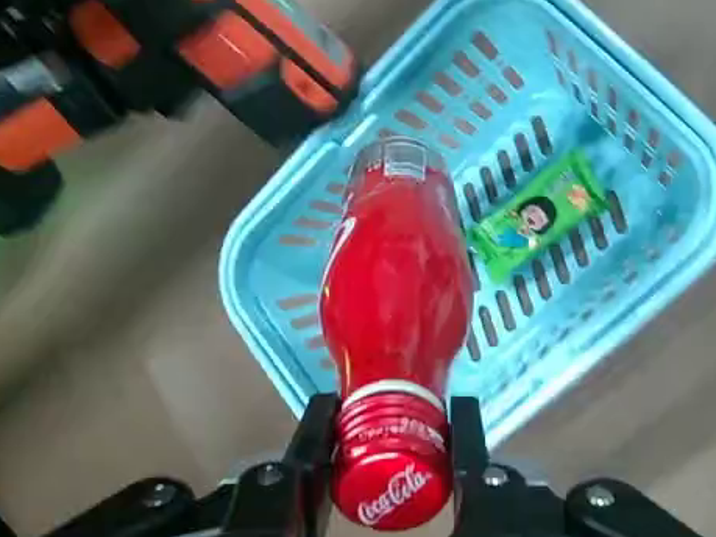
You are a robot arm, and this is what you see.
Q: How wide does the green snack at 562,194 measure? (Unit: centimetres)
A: 5.1 cm
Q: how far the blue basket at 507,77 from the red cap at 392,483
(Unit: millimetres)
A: 407 mm
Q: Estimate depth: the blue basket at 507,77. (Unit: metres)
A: 0.493 m
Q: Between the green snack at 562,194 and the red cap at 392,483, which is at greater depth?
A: the green snack
